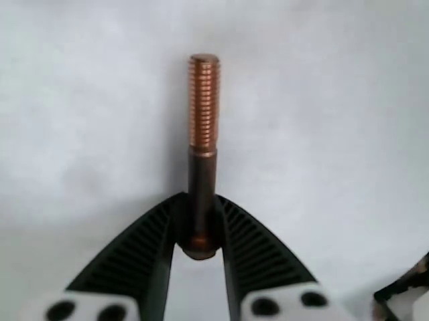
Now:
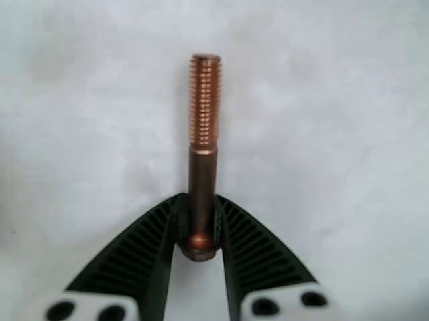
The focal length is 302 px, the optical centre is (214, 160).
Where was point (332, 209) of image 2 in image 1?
hidden
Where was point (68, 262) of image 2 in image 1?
out of view
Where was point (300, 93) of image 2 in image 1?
[252, 128]
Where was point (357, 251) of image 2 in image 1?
hidden
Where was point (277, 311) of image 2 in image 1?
on the gripper
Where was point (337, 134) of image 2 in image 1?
[271, 171]
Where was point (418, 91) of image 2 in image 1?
[343, 155]
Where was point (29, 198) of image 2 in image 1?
out of view
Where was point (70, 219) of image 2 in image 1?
out of view
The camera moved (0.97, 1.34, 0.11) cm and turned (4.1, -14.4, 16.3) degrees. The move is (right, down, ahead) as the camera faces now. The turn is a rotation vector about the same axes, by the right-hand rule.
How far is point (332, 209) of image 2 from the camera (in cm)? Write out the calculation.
In image 1: hidden, so can't triangulate
Depth ≈ 14.5 cm
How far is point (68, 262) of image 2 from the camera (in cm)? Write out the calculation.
In image 1: out of view, so can't triangulate
Depth ≈ 13.2 cm
